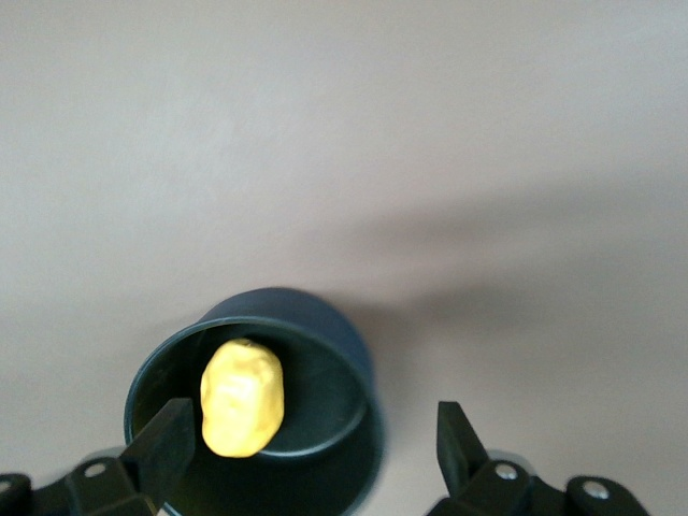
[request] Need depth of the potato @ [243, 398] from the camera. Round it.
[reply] Depth: 29 cm.
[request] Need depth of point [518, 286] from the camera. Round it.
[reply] Depth: 32 cm.
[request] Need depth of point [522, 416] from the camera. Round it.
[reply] Depth: 34 cm.
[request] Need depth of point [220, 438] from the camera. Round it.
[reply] Depth: 29 cm.
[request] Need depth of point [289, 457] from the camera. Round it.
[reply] Depth: 35 cm.
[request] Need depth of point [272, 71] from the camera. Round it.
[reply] Depth: 30 cm.
